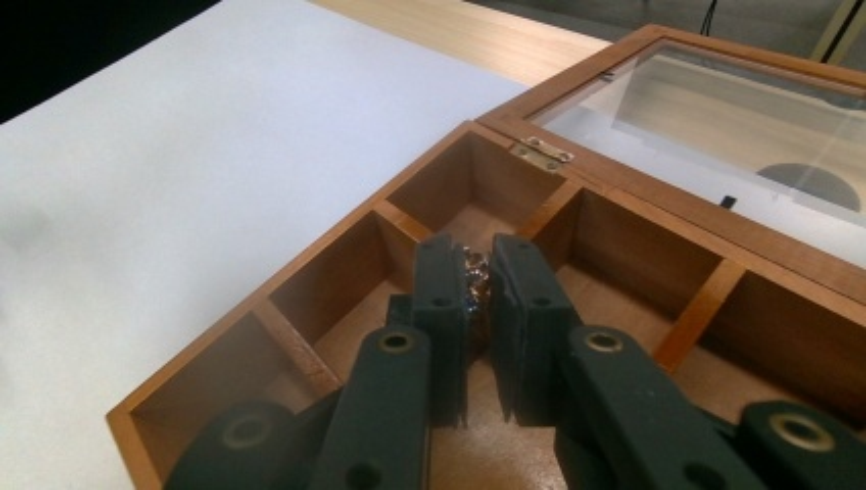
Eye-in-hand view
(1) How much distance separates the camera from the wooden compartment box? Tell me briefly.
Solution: The camera is separated from the wooden compartment box by 0.162 m.
